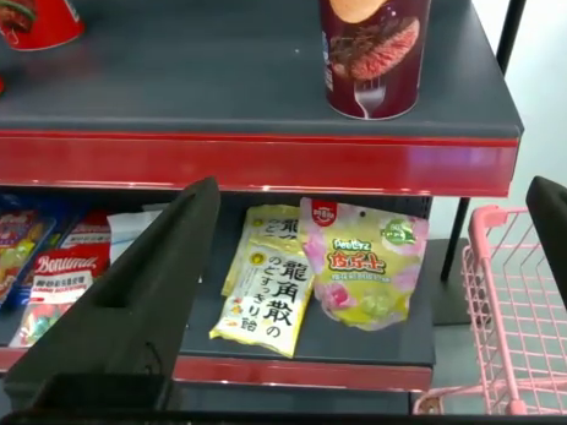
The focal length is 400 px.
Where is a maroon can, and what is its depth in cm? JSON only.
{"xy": [372, 14], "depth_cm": 21.7}
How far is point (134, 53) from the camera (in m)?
0.35
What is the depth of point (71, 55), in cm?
35.2
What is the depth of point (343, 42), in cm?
23.4
